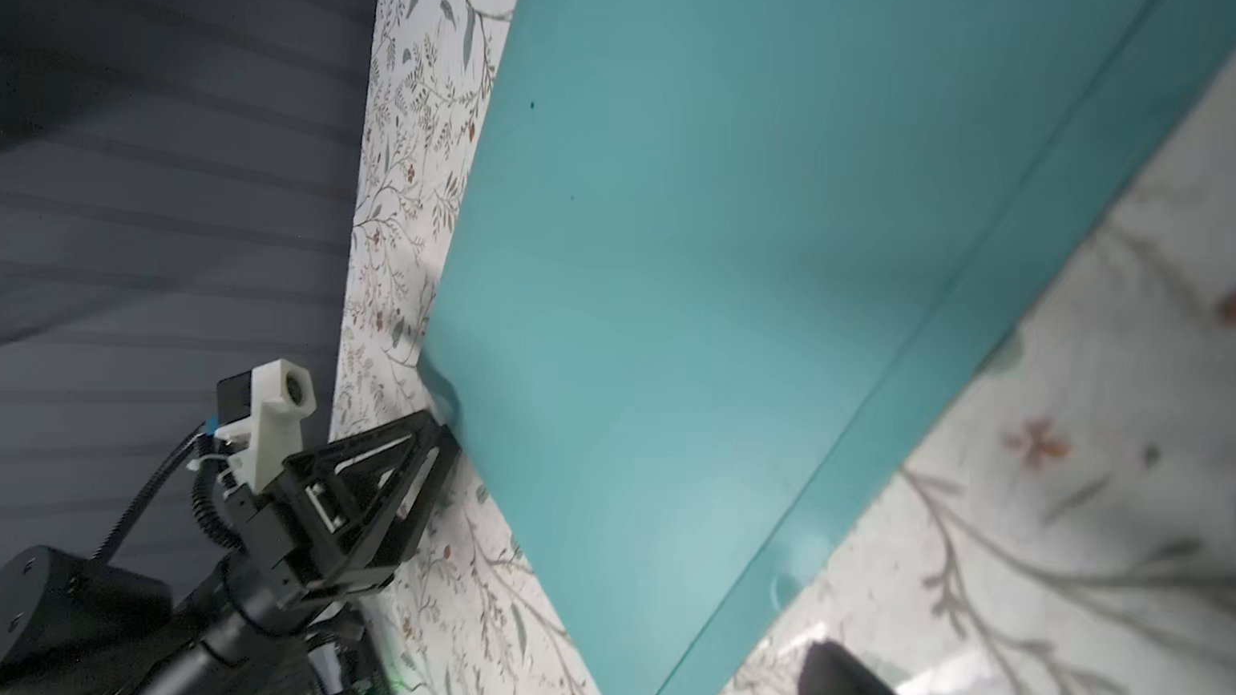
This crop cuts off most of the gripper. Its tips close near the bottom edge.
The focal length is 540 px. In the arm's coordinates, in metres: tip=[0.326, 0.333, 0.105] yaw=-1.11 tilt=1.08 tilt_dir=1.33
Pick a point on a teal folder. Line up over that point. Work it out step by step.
Teal folder: pixel (832, 105)
Where the gripper would land: (827, 587)
Gap right in the picture: about 0.014 m
Gap up in the picture: about 0.124 m
Picture right, in the arm's axes = (cos(yaw), sin(yaw)) = (cos(-1.11), sin(-1.11)) = (0.445, -0.896)
Picture up, in the arm's axes = (-sin(yaw), cos(yaw)) = (0.896, 0.445)
Move = gap right * picture right + gap up * picture up = 0.014 * (0.445, -0.896) + 0.124 * (0.896, 0.445) = (0.117, 0.043) m
Target = tip + move = (0.326, 0.333) + (0.117, 0.043) = (0.443, 0.376) m
Distance to move = sqrt(0.117^2 + 0.043^2) = 0.125 m
Lined up before the move (within 0.02 m)? 0.125 >= 0.02, so no
